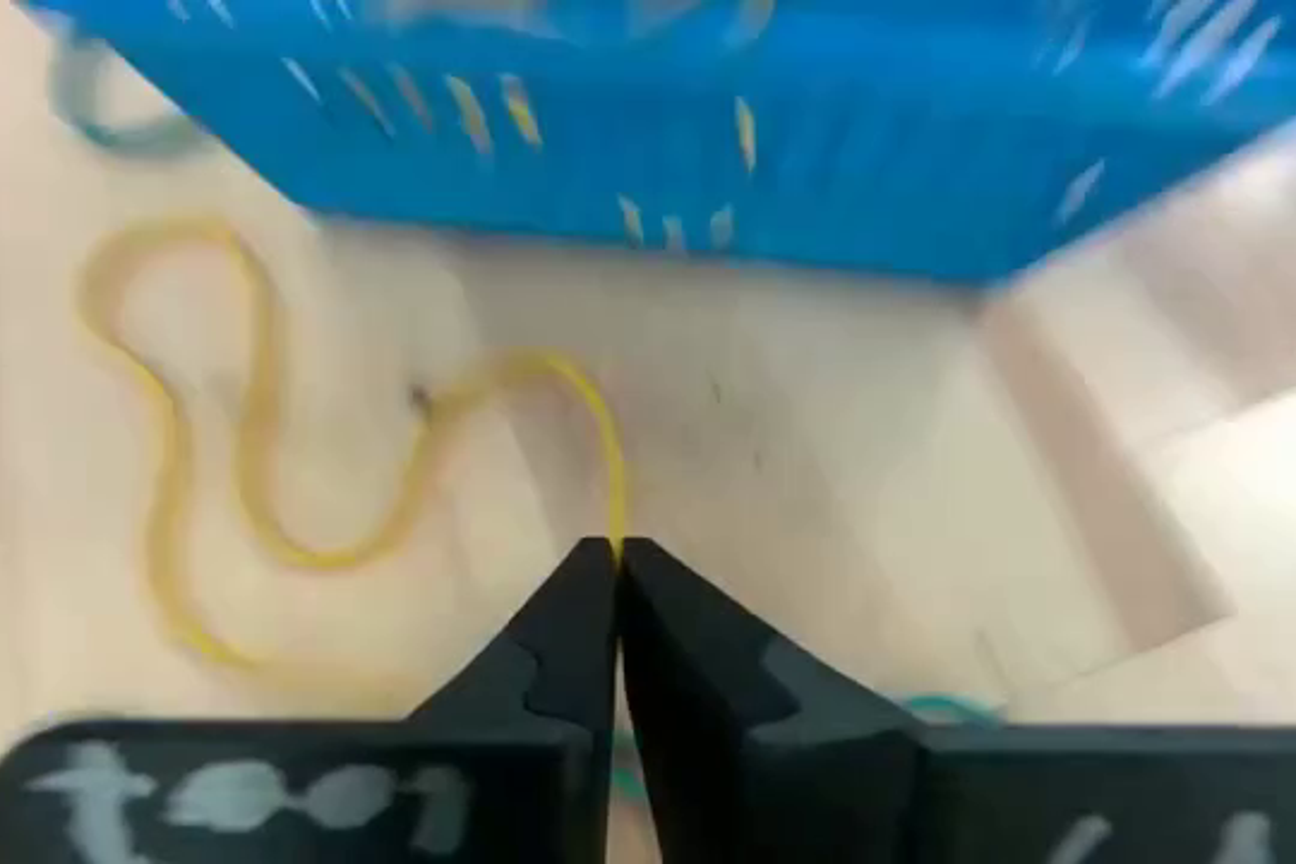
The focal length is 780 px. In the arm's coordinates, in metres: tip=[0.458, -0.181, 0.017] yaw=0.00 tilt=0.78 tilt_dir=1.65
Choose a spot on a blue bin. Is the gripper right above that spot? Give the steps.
Blue bin: at (886, 135)
Where the gripper would land: (624, 598)
Offset right in the image ≈ 0.032 m
Offset up in the image ≈ 0.041 m
Image right, in the arm's axes = (cos(yaw), sin(yaw)) = (cos(0.00), sin(0.00)) = (1.000, 0.000)
Image up, in the arm's axes = (-sin(yaw), cos(yaw)) = (0.000, 1.000)
Move = offset right × image right + offset up × image up = 0.032 × (1.000, 0.000) + 0.041 × (0.000, 1.000) = (0.032, 0.041) m
Goal = tip + move = (0.458, -0.181) + (0.032, 0.041) = (0.490, -0.140) m
Length of the move = √(0.032² + 0.041²) = 0.052 m
Lined up (within 0.02 m)? 0.052 ≥ 0.02, so no
